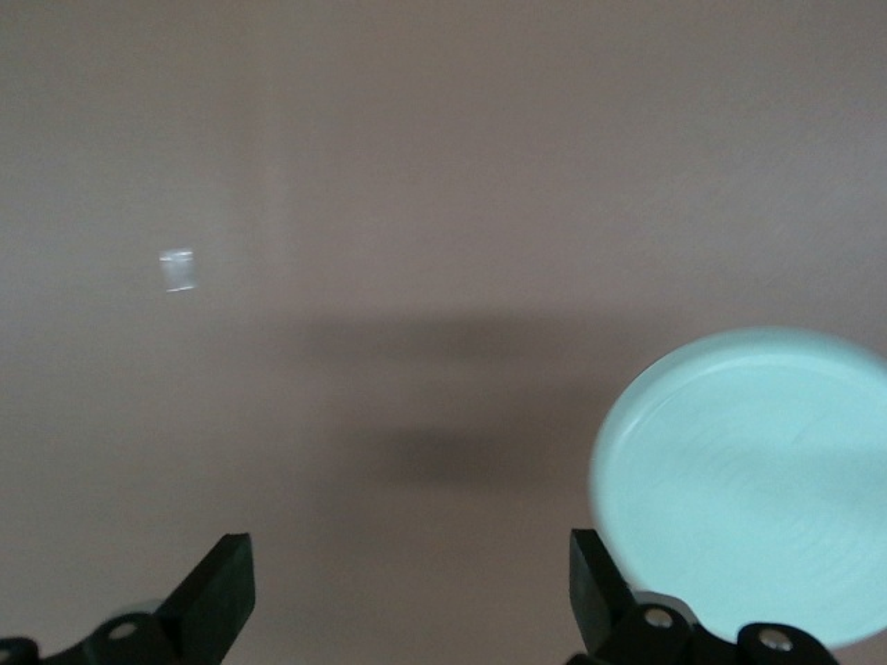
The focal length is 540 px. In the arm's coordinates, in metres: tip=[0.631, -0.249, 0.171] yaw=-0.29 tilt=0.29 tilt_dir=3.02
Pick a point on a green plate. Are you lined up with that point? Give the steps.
Green plate: pixel (749, 485)
Where the gripper would land: (512, 400)
Error right in the picture ≈ 0.132 m
Error up in the picture ≈ -0.038 m
Picture right, in the arm's axes = (cos(yaw), sin(yaw)) = (cos(-0.29), sin(-0.29)) = (0.958, -0.286)
Picture up, in the arm's axes = (-sin(yaw), cos(yaw)) = (0.286, 0.958)
Move = error right * picture right + error up * picture up = 0.132 * (0.958, -0.286) + (-0.038) * (0.286, 0.958) = (0.116, -0.074) m
Goal = tip + move = (0.631, -0.249) + (0.116, -0.074) = (0.747, -0.323) m
Distance to move = sqrt(0.116^2 + (-0.074)^2) = 0.138 m
Lined up (within 0.02 m)? 0.138 >= 0.02, so no
